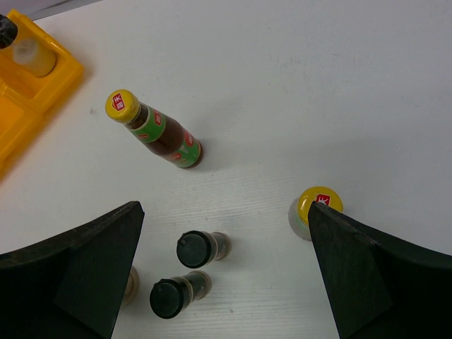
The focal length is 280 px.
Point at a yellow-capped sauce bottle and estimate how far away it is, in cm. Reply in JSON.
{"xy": [162, 134], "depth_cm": 32.7}
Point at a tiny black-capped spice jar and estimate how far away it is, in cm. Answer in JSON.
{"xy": [198, 247], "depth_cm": 30.5}
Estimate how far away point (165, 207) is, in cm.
43.8
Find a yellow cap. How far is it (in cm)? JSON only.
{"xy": [121, 105], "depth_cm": 27.2}
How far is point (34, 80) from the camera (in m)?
0.571
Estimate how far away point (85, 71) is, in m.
0.546
